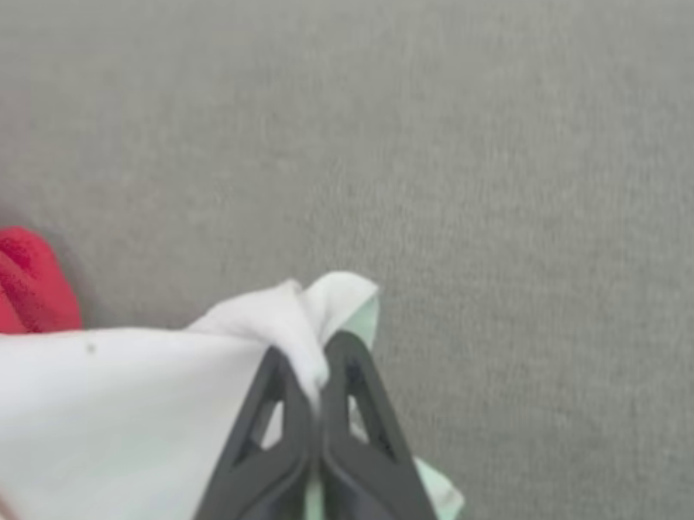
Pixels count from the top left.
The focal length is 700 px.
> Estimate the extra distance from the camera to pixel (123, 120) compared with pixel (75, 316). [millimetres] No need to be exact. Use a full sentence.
Pixel (123, 120) is farther from the camera than pixel (75, 316) by 63 millimeters.
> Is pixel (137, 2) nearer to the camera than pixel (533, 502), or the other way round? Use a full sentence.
Checking pixel (533, 502) against pixel (137, 2), the one with less depth is pixel (533, 502).
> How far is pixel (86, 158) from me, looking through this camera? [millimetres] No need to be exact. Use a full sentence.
Relative to the camera, pixel (86, 158) sits at a depth of 323 millimeters.
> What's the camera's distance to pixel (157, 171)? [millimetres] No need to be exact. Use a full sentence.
The image puts pixel (157, 171) at a depth of 316 millimeters.
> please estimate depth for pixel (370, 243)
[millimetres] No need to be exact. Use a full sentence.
Relative to the camera, pixel (370, 243) sits at a depth of 290 millimeters.
